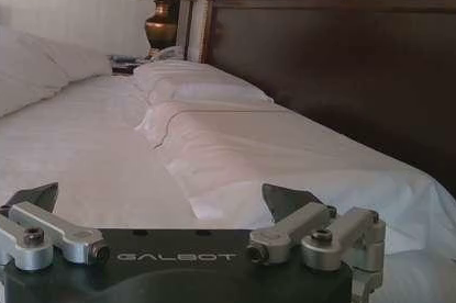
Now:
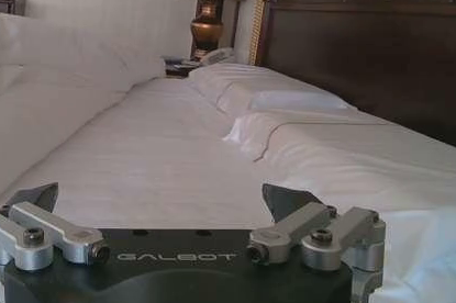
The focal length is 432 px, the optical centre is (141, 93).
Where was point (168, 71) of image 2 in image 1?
[115, 69]
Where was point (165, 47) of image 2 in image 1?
[131, 48]
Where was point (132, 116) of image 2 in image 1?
[56, 110]
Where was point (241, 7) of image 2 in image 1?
[193, 6]
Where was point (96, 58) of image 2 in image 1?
[14, 53]
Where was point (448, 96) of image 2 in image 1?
[341, 84]
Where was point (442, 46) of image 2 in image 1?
[336, 38]
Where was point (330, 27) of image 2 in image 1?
[257, 23]
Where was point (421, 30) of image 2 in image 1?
[322, 23]
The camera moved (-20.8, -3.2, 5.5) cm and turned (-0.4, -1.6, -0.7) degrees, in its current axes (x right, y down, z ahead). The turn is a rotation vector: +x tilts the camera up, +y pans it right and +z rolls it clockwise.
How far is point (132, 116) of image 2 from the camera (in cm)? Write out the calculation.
Same point in image 1: (56, 110)
Lens distortion: small
Without the rotation = (56, 110) rotated by (0.4, 1.6, 0.7) degrees = (68, 106)
Shift in x = 68 - 132 = -64 px
Pixels from centre = 68 - 141 = -73 px
Depth = (focal length · move right - pixels from centre · move ahead) / shift = (432 · (-20.8) - (-73) · 5.5) / (-64) = (-8985.6 - (-401.5)) / (-64) = -8584.1 / (-64) = 134.1 cm
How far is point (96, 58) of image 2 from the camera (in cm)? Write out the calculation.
Same point in image 1: (14, 53)
Lens distortion: small
Without the rotation = (14, 53) rotated by (0.4, 1.6, 0.7) degrees = (27, 49)
Shift in x = 27 - 96 = -69 px
Pixels from centre = 27 - 141 = -114 px
Depth = (focal length · move right - pixels from centre · move ahead) / shift = (432 · (-20.8) - (-114) · 5.5) / (-69) = (-8985.6 - (-627)) / (-69) = -8358.6 / (-69) = 121.1 cm
